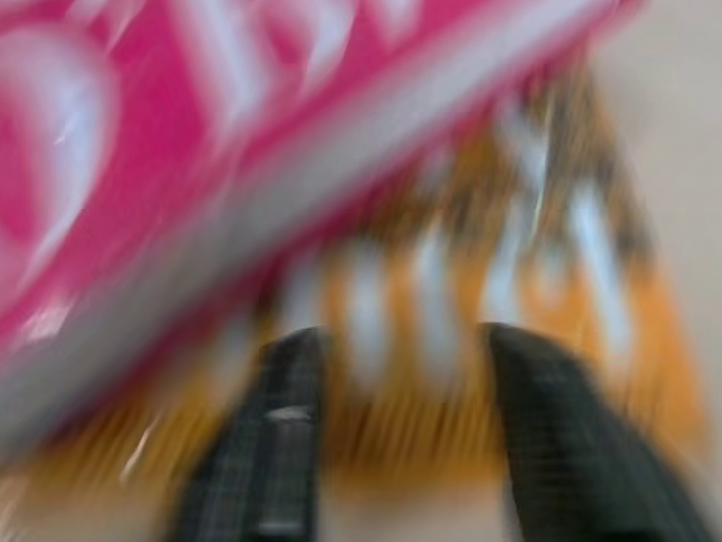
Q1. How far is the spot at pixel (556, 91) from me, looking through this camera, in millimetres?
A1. 147

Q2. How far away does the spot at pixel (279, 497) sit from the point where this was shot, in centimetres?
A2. 6.1

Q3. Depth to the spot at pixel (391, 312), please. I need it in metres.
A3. 0.113

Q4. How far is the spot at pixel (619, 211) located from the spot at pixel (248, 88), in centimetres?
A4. 8.8

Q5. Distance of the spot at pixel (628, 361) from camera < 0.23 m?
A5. yes

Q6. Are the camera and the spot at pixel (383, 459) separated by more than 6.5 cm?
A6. yes

